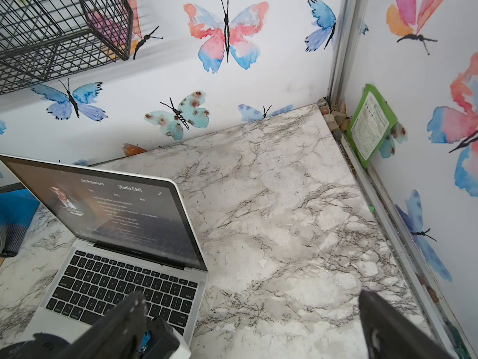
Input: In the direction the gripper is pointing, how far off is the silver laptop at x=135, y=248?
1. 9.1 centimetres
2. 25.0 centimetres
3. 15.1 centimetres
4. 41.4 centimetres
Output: 2. 25.0 centimetres
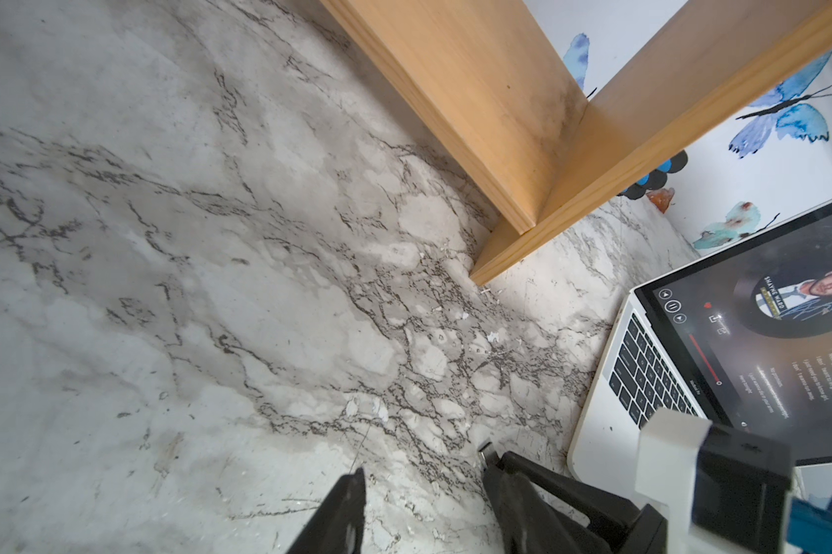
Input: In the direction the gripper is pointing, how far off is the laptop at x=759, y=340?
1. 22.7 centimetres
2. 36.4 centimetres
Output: 1. 22.7 centimetres
